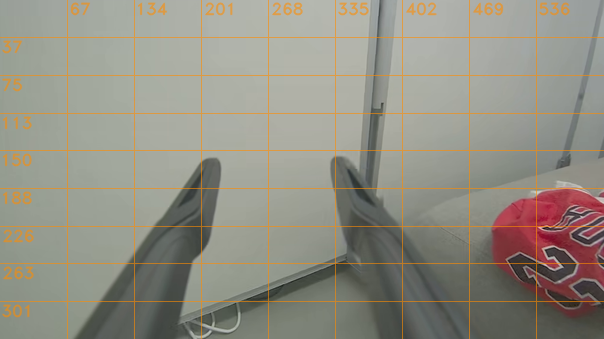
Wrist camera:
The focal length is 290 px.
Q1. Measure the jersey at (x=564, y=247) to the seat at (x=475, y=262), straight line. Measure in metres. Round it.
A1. I get 0.13m.

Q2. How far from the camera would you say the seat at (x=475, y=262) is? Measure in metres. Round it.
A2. That's 0.46m.

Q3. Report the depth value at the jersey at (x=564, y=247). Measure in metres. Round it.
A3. Maybe 0.35m.

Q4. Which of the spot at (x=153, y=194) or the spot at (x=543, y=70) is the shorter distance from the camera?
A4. The spot at (x=153, y=194) is in front.

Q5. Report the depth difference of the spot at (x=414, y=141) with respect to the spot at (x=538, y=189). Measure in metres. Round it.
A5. Depth difference is 0.26m.

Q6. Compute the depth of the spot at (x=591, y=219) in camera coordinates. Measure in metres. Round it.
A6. Estimated at 0.34m.

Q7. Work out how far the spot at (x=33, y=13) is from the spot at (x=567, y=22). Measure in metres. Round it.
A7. Looks like 1.60m.

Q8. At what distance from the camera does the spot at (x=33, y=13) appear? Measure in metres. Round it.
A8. About 0.36m from the camera.

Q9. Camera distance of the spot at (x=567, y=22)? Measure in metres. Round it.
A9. Roughly 1.08m from the viewpoint.

